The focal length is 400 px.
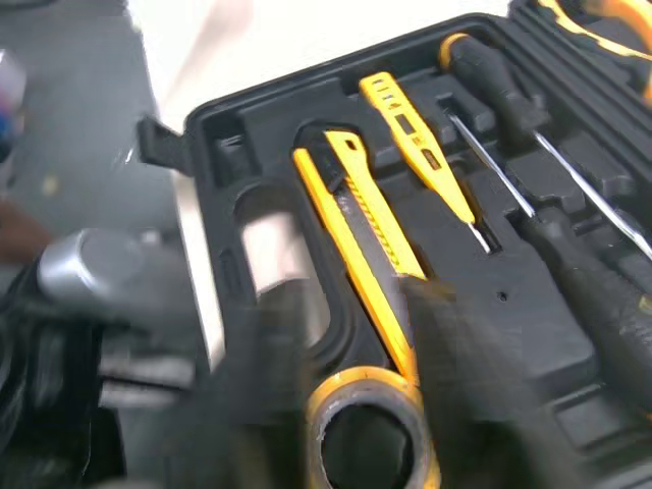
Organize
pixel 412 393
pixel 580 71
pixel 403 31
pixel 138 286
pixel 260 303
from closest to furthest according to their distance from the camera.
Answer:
1. pixel 260 303
2. pixel 412 393
3. pixel 580 71
4. pixel 403 31
5. pixel 138 286

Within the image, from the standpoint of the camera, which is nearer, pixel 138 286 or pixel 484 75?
pixel 484 75

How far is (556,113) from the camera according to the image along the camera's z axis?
192 millimetres

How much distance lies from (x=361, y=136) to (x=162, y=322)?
301 millimetres

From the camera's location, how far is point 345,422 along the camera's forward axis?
0.14m

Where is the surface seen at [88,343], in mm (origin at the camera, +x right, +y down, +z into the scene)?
(-194, 82, 324)

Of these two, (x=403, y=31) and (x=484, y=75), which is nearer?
(x=484, y=75)

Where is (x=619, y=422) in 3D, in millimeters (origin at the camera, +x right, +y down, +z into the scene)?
(96, 58, 128)

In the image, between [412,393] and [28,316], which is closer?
[412,393]

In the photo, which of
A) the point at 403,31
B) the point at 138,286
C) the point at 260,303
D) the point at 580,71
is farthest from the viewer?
the point at 138,286

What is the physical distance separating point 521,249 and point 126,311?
0.34 meters

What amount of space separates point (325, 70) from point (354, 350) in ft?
0.53

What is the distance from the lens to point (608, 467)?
11.5 cm

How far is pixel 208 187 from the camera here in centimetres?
19.0

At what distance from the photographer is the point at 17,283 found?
0.35 m

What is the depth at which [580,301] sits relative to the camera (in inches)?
5.59

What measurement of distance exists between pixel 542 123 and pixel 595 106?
23mm

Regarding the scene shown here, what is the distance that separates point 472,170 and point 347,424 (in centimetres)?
13.0

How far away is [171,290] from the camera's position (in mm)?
404

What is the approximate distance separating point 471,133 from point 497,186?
38mm

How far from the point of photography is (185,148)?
0.20m

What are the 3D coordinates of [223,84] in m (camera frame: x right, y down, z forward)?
(-0.071, -0.110, 0.276)

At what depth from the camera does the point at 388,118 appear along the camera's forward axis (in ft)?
0.68
